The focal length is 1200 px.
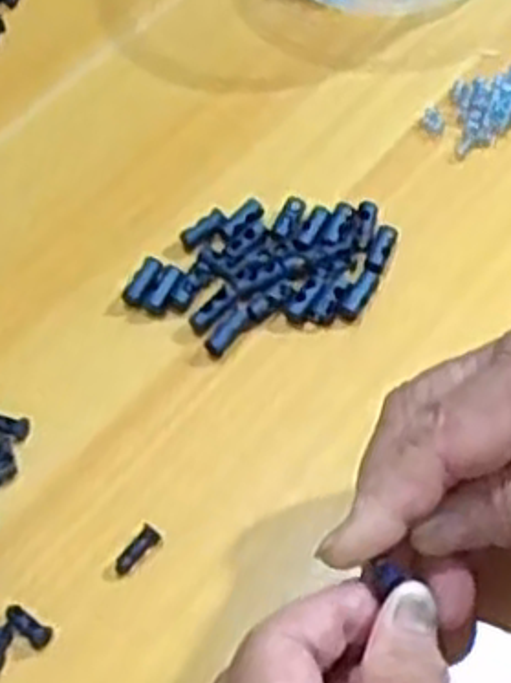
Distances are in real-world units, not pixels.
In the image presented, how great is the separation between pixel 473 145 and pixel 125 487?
187mm

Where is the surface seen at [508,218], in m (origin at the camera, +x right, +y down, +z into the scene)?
(0.096, -0.046, 0.446)

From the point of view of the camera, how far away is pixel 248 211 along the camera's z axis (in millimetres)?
450

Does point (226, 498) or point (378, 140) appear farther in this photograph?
point (378, 140)

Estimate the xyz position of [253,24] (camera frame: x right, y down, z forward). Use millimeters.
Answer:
(-1, -136, 511)

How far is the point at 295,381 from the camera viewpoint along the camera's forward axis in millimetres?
414

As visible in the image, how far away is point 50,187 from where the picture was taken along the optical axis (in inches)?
18.83

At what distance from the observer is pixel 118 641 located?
37.5cm

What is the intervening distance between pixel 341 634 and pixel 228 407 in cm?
10.6

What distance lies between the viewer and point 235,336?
42.6 centimetres

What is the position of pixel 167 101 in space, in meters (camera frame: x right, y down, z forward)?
(-0.035, -0.098, 0.492)

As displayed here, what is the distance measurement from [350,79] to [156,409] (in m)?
0.17

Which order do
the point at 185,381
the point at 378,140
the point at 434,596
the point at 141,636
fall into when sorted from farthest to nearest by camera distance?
the point at 378,140 > the point at 185,381 > the point at 141,636 > the point at 434,596

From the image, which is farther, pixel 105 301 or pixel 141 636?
pixel 105 301

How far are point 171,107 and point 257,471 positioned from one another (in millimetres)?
170

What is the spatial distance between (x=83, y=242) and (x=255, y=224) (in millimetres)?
66

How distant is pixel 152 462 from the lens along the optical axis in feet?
1.33

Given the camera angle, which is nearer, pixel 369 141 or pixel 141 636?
pixel 141 636

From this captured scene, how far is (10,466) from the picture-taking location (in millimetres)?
412

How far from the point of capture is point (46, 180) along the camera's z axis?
18.88 inches

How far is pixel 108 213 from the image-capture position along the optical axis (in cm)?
46.7

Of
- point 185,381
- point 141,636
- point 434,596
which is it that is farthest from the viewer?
point 185,381

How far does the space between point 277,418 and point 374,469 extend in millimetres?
82
